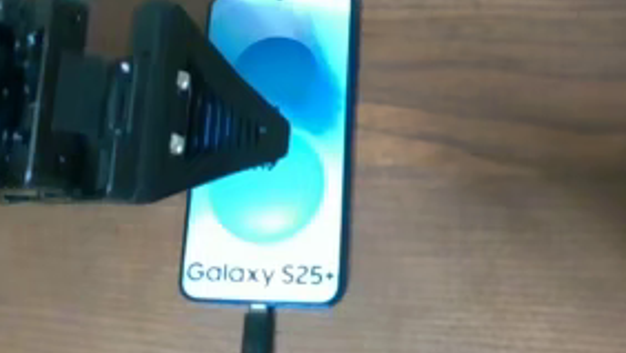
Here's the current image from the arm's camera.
Question: In this photo, does the spot at pixel column 105, row 69 lie less than 0.16 meters from the point the shot was taken from?
Answer: no

Question: What depth would a depth sensor at the camera report for the spot at pixel column 418, row 160? Reply in plain English.
Answer: Measured from the camera, the spot at pixel column 418, row 160 is 0.337 meters away.

Question: What is the distance between the camera and the spot at pixel column 360, row 65? Reply in plain English.
Answer: The spot at pixel column 360, row 65 sits 0.357 meters from the camera.

Question: depth of the spot at pixel column 322, row 238
Reply in plain English.
Answer: The spot at pixel column 322, row 238 lies at roughly 0.323 meters from the camera.

Question: what is distance of the spot at pixel column 63, row 132 to the camera
Reply in plain English.
Answer: The image puts the spot at pixel column 63, row 132 at a depth of 0.222 meters.

Question: Please report the distance between the lens and the spot at pixel column 220, row 85. Reply in plain English.
Answer: The estimated depth of the spot at pixel column 220, row 85 from the camera is 0.246 meters.

